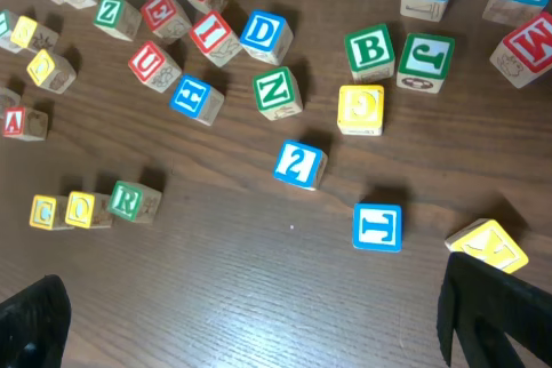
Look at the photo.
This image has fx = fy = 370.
Q1. Quick question: the blue-edged cube at pixel column 377, row 217 or the yellow block at pixel column 80, row 207, which is closer to the gripper's fingertips?
A1. the blue-edged cube

Q2. Along the horizontal axis, does the yellow cube at pixel column 362, row 97 sit right of the gripper?
A2. yes

Q3. Down or up: in the picture, where is the yellow cube at pixel column 362, row 97 compared with the blue-edged cube at pixel column 377, row 217?
A3. up

